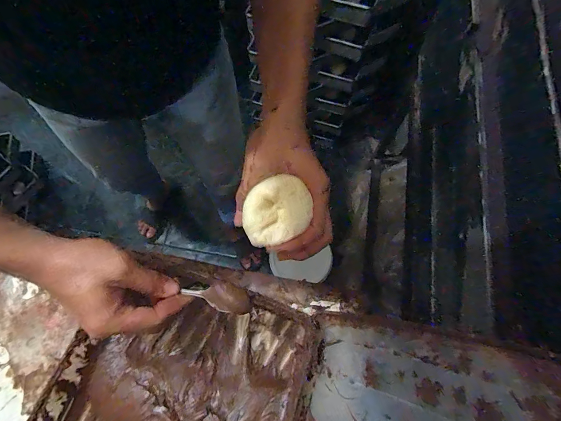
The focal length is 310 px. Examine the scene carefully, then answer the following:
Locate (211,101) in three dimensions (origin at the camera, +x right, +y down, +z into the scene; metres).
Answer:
(-0.125, -0.197, 0.560)

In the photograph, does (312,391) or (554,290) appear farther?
(312,391)

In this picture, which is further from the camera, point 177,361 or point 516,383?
point 177,361

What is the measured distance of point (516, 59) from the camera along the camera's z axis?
37.5 centimetres

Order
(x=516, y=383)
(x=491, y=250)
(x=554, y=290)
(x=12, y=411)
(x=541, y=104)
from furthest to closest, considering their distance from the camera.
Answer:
1. (x=12, y=411)
2. (x=491, y=250)
3. (x=541, y=104)
4. (x=554, y=290)
5. (x=516, y=383)

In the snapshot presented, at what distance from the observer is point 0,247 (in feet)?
0.859

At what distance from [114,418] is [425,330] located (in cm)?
39.6

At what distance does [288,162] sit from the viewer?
28.8 centimetres

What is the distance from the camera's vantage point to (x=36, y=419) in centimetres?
35.3

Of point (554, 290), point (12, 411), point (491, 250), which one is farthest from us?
point (12, 411)

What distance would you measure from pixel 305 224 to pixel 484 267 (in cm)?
24.1

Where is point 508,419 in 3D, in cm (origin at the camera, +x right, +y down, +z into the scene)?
(17.7, 16.3, 24.4)

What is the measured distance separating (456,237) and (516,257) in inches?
3.65

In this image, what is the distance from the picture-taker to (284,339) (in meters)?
0.432

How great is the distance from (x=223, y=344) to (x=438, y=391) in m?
0.267

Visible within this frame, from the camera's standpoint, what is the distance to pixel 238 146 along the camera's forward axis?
23.14 inches

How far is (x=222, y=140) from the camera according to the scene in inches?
22.90

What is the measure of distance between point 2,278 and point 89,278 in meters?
0.337

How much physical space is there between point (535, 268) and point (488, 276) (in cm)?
5.8

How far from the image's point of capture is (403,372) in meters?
0.314

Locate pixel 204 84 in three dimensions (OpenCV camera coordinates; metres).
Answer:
(-0.135, -0.224, 0.547)

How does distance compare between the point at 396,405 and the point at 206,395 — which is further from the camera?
the point at 206,395

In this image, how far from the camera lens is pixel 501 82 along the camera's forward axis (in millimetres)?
395
